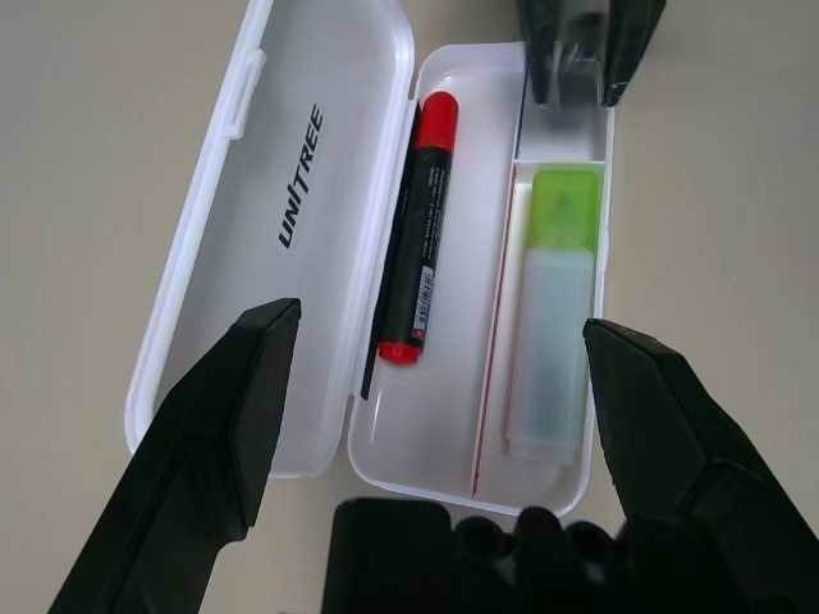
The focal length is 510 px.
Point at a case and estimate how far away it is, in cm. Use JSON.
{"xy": [384, 449], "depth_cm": 19.5}
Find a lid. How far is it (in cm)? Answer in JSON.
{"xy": [277, 218], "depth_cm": 16.6}
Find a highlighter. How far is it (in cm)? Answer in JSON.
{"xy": [554, 307], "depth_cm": 19.3}
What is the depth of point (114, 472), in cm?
23.0
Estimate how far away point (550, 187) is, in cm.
20.3
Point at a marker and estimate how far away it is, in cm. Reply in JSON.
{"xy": [422, 229], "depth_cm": 20.8}
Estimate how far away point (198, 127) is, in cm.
28.4
